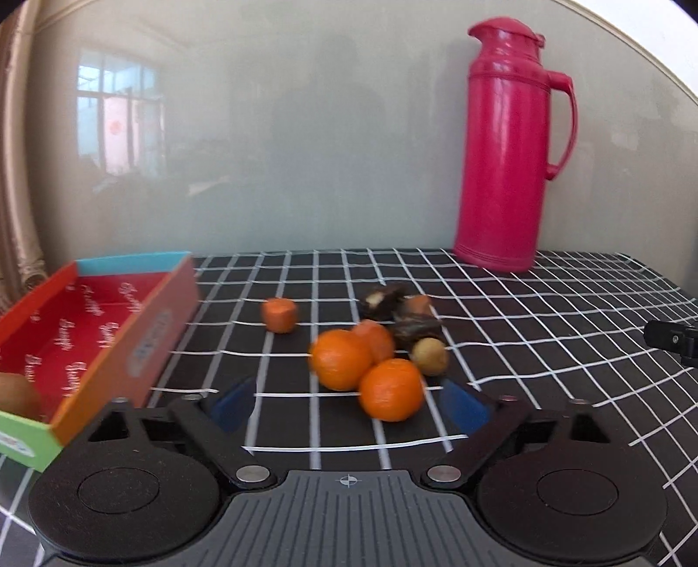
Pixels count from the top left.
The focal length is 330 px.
Is the separation between the red box @ (94, 332) and the camera under 0.1 meters? Reply YES or NO. Answer: NO
Could you work out the distance between the point at (108, 240) and the red box @ (94, 332)? Round it. Answer: Around 0.31 meters
Depth to the point at (296, 231), please. Round it. Answer: Around 0.50 meters
